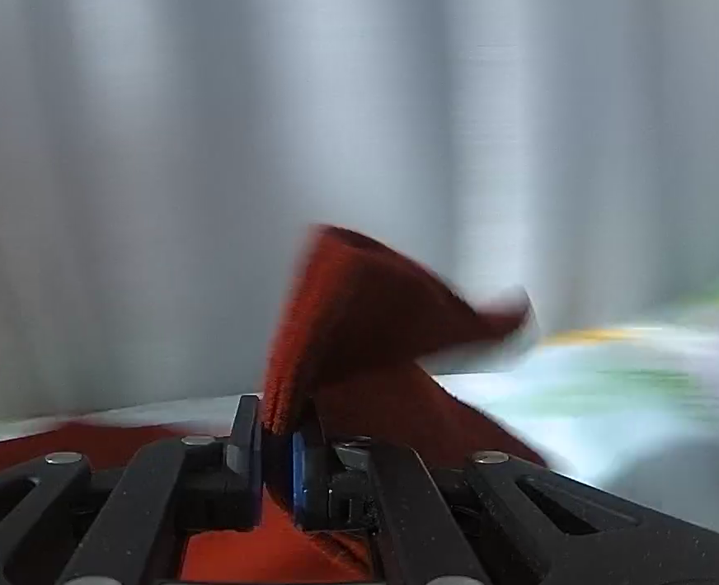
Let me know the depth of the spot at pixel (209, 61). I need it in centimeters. 40.0 cm
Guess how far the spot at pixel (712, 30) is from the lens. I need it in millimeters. 385 mm
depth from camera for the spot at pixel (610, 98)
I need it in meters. 0.412 m
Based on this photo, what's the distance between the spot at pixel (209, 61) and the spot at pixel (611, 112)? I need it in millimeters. 290 mm
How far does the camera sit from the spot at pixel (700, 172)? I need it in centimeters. 44.0 cm
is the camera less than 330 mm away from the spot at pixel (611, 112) no
